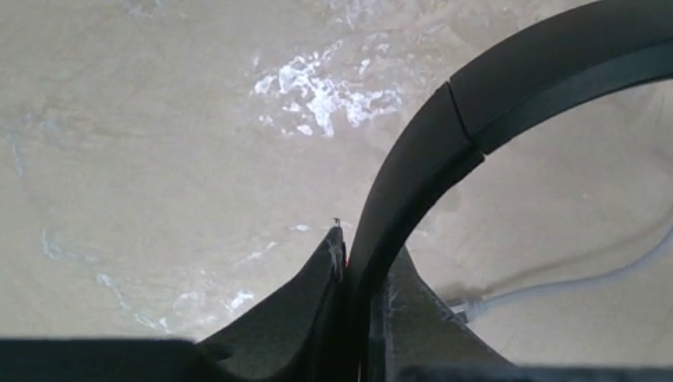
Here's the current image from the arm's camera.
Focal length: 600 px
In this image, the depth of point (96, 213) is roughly 34.1 centimetres.
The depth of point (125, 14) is 32.7 centimetres.
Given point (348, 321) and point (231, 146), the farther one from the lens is point (231, 146).
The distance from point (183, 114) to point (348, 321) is 24.8 centimetres.
